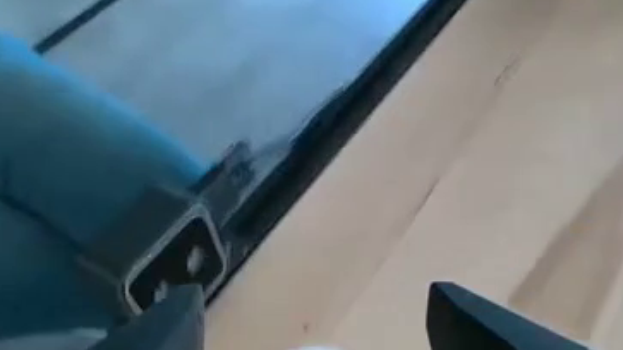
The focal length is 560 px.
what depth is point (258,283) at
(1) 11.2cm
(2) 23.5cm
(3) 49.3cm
(2)
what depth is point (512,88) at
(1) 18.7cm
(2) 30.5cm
(2)
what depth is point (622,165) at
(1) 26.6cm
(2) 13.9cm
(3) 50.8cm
(1)
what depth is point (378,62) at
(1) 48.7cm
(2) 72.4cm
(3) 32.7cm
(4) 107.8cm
(3)
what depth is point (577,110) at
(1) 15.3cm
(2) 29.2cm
(2)
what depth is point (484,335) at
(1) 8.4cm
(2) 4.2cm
(1)
